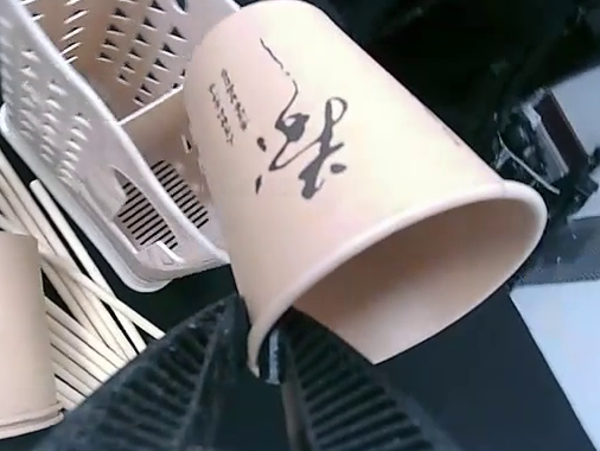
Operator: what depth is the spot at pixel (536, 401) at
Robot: 47.3 cm
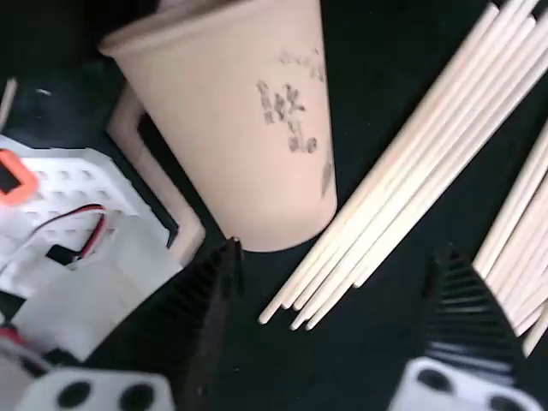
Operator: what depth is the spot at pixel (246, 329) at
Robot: 23.0 cm
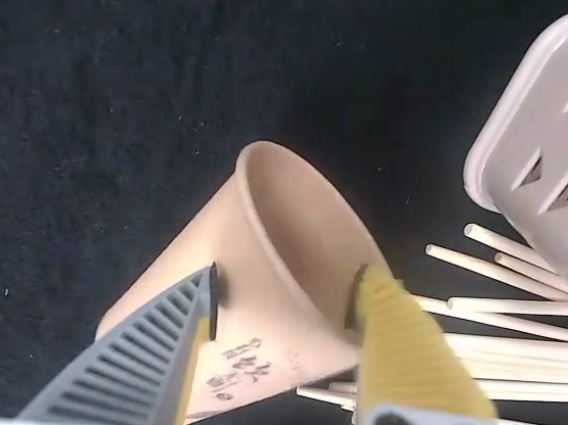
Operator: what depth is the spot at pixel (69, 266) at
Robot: 18.0 cm
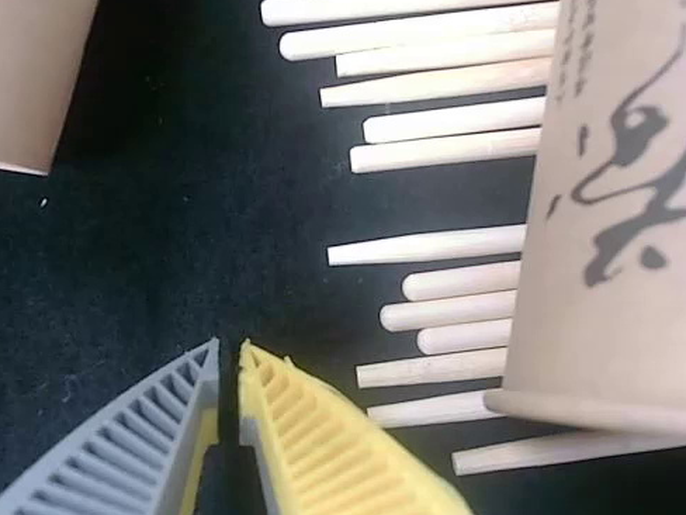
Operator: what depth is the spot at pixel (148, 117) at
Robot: 13.7 cm
